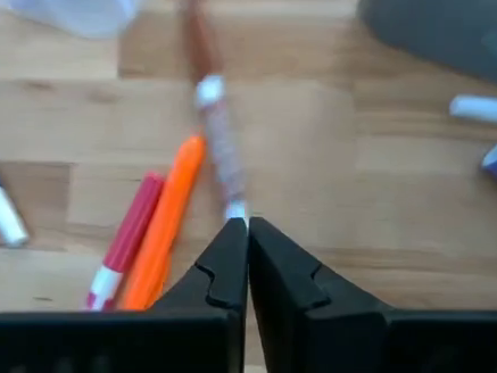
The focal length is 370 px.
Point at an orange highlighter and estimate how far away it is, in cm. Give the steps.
Location: (151, 268)
Endpoints: (152, 218), (178, 229)
Size in the image = √((178 − 152)² + (229 − 218)²) = 28 px
Physical size ≈ 1.3 cm
Depth = focal length × physical size / size in the image = 370 × 1.3 / 28 = 17.2 cm
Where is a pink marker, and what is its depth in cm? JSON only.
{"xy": [133, 226], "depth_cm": 17.0}
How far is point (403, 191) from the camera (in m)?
0.17
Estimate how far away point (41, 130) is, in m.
0.19
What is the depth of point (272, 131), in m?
0.18
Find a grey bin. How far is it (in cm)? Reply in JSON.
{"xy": [474, 15], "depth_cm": 17.1}
